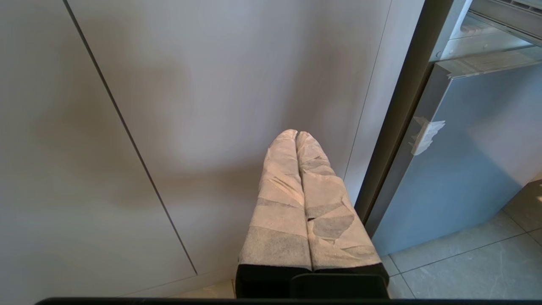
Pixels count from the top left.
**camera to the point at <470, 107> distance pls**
55.7 centimeters

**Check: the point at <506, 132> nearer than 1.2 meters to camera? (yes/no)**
yes

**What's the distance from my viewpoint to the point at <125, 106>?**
42.5 centimeters

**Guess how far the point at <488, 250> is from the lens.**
107.4 centimeters

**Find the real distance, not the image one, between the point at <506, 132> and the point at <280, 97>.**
58.4 centimeters

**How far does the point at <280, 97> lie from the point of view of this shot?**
50.4 centimeters

